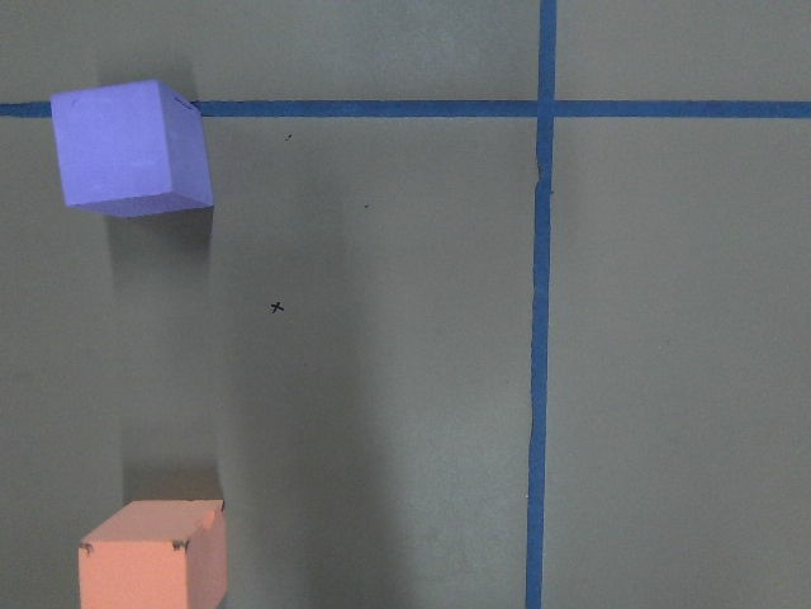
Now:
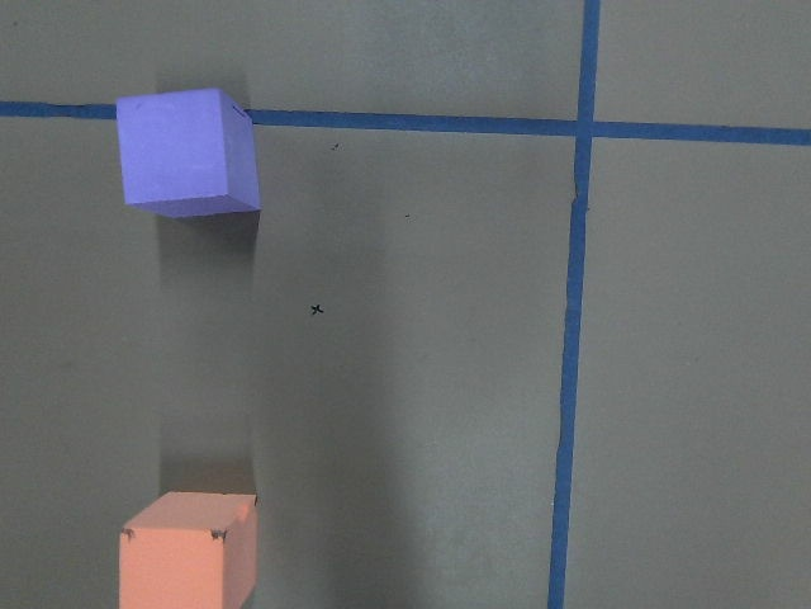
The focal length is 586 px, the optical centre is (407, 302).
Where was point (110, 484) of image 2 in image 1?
[73, 495]
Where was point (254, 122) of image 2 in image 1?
[202, 114]
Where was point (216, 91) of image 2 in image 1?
[154, 83]
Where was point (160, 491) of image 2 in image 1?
[123, 501]
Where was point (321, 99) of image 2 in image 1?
[271, 88]
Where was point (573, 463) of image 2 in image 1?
[546, 454]
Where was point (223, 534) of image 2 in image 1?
[185, 545]
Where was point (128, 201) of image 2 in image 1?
[68, 202]
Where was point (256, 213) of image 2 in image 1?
[209, 210]
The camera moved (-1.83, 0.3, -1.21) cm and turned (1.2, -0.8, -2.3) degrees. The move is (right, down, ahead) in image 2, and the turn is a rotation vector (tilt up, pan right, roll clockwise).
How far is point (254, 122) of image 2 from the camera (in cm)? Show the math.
In image 1: (202, 114)
Lens distortion: small
Corrected for the turn = (202, 114) rotated by (-1.2, 0.8, 2.3) degrees = (220, 120)
Shift in x = 220 - 254 = -34 px
Pixels from centre = 220 - 407 = -187 px
Depth = (focal length * move right - pixels from centre * move ahead) / shift = (586 * (-1.83) - (-187) * (-1.21)) / (-34) = (-1072.38 - 226.27) / (-34) = -1298.65 / (-34) = 38.2 cm
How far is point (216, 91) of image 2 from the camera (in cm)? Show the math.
In image 1: (154, 83)
Lens distortion: small
Corrected for the turn = (154, 83) rotated by (-1.2, 0.8, 2.3) degrees = (174, 88)
Shift in x = 174 - 216 = -42 px
Pixels from centre = 174 - 407 = -233 px
Depth = (focal length * move right - pixels from centre * move ahead) / shift = (586 * (-1.83) - (-233) * (-1.21)) / (-42) = (-1072.38 - 281.93) / (-42) = -1354.31 / (-42) = 32.2 cm
